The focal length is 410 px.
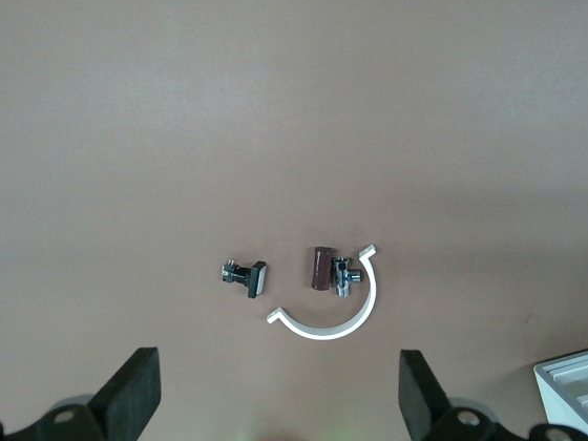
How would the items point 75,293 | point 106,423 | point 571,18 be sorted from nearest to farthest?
point 106,423 < point 571,18 < point 75,293

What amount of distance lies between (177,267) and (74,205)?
18.7 centimetres

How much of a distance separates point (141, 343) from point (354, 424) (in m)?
0.380

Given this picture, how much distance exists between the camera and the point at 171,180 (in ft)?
2.027

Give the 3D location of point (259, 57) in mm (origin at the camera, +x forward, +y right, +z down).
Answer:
(573, -48, -230)

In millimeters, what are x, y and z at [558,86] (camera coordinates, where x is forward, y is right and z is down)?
(550, 366, -186)

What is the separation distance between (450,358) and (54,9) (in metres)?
0.790

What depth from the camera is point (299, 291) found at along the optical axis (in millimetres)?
638

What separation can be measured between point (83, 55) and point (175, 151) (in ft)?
0.619

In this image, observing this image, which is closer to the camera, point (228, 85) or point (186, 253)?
point (228, 85)

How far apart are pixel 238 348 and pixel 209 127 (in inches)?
13.85

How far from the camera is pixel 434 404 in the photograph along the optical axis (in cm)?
11.3

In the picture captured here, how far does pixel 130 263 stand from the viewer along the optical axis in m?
0.650

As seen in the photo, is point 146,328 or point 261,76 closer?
point 261,76

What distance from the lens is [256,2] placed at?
1.831 feet

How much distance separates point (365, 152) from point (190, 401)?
0.503 meters

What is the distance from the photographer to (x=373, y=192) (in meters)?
0.598

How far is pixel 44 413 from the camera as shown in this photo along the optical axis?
718mm

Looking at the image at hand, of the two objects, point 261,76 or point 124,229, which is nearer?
point 261,76

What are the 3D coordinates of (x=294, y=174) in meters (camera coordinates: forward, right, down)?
(0.602, 0.001, -0.067)

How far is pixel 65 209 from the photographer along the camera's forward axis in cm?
64.0

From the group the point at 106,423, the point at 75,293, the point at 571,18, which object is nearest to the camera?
the point at 106,423

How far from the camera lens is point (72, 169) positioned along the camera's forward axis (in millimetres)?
626
